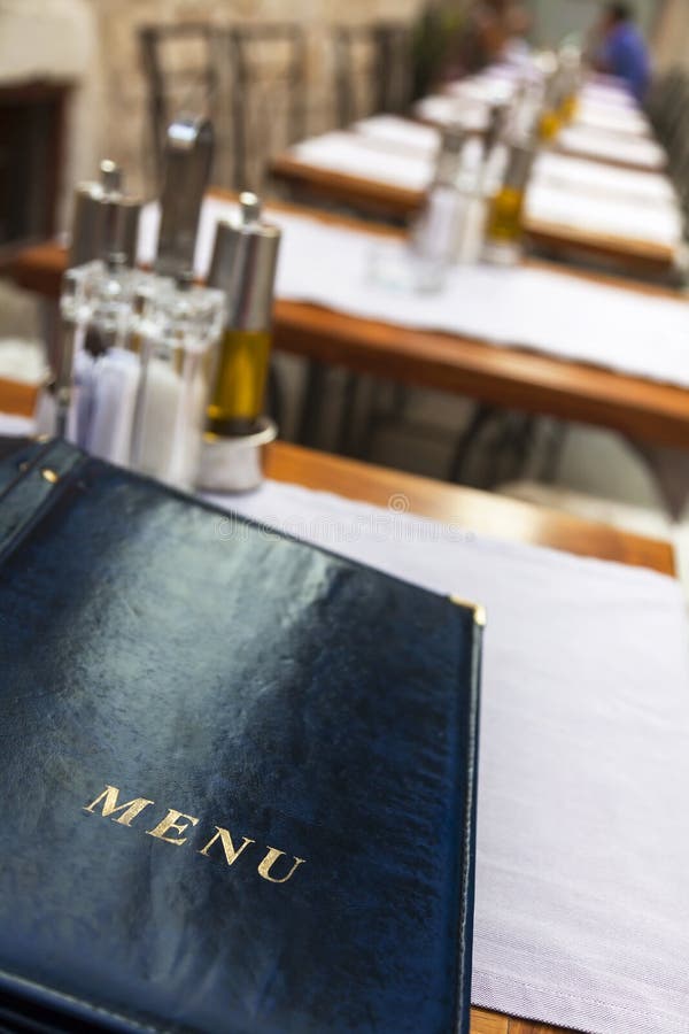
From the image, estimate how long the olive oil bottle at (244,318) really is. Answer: 0.20 m, roughly.
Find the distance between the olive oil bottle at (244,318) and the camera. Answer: Its depth is about 1.42 m.
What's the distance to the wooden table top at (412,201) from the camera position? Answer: Somewhere near 2.59 m.
